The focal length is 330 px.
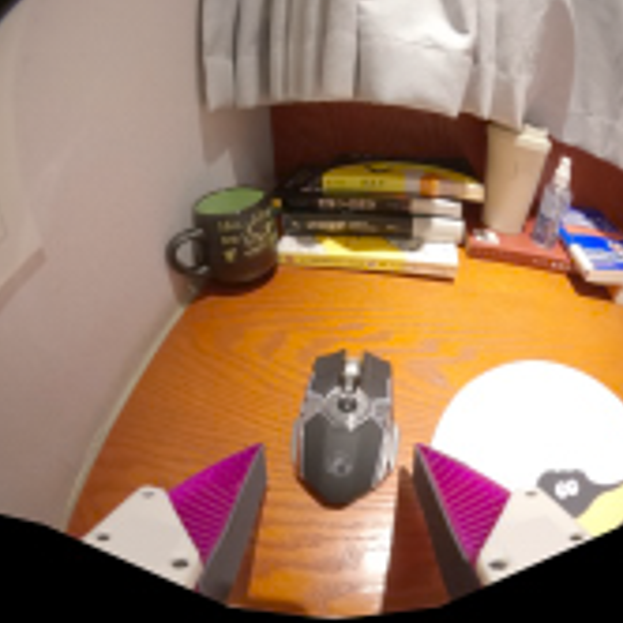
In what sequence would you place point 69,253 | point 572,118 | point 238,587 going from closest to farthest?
point 238,587, point 69,253, point 572,118

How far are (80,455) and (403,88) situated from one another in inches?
16.68

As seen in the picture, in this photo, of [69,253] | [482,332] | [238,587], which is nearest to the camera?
[238,587]

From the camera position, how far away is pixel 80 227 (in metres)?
0.20

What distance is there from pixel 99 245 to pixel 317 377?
0.20 meters

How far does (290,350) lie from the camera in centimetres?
29.7

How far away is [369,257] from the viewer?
1.208ft

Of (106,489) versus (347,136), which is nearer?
(106,489)

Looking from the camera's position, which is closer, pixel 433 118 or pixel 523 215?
pixel 523 215

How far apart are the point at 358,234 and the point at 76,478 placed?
0.40 m

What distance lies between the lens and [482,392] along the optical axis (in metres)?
0.24

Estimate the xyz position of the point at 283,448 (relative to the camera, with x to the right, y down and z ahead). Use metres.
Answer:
(-0.021, 0.099, 0.223)

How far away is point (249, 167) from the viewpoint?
463 mm

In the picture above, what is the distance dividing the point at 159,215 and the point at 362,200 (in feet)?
0.77

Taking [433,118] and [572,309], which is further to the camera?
[433,118]

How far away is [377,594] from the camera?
136 millimetres

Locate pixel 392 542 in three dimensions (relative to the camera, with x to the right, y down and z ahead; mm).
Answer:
(48, 144, 163)

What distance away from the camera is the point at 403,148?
0.48 m

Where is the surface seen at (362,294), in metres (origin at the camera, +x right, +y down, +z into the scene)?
(0.054, -0.018, 0.352)

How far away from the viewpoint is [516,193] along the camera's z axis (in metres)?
0.36

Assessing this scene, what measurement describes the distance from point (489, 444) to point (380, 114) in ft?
1.58

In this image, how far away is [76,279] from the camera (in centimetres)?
20.3

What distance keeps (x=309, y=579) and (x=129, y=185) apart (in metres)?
0.33
